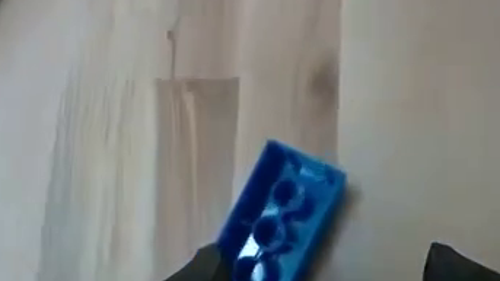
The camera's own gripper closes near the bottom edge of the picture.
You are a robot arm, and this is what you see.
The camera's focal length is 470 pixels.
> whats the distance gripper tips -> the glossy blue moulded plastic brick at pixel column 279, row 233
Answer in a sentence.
Distance is 6.3 centimetres.
